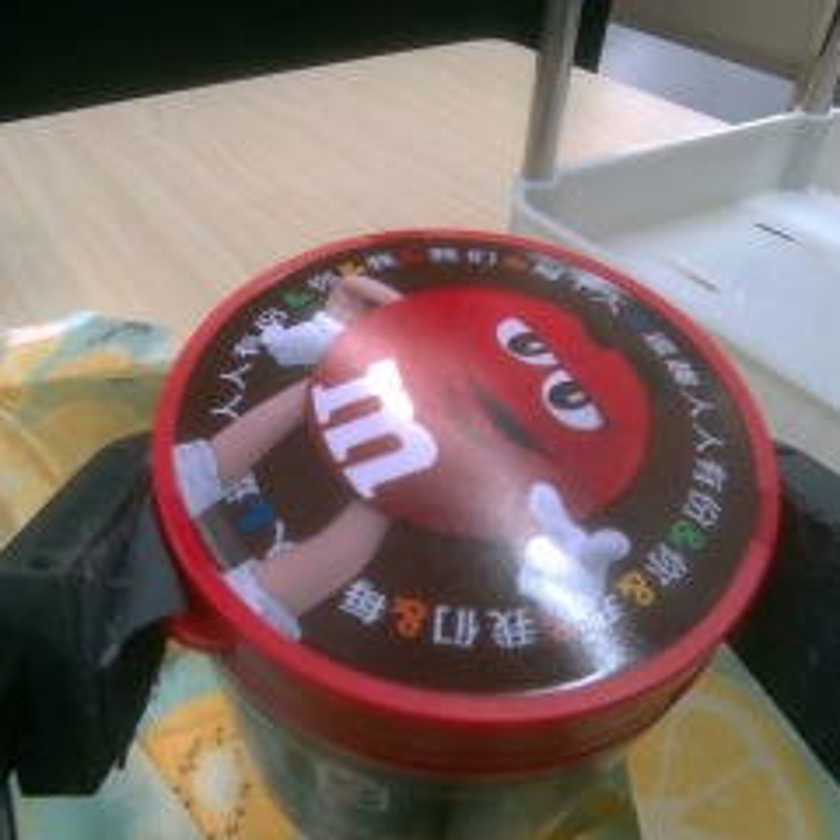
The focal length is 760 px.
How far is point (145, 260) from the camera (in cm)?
39.0
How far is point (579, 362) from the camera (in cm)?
8.8
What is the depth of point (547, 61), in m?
0.259
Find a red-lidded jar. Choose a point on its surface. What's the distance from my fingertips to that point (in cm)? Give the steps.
Where the fingertips would meet: at (430, 463), depth ≈ 11.2 cm
Red-lidded jar: at (467, 481), depth ≈ 7.7 cm
Forward = object depth - fingertip depth = 7.7 - 11.2 = -3.5 cm
Right of the fingertips ≈ 0.1 cm
Down from the fingertips ≈ 0.0 cm
Straight-line distance = sqrt(forward^2 + right^2 + down^2) = sqrt((-3.5)^2 + 0.1^2 + 0.0^2) = 3.5 cm
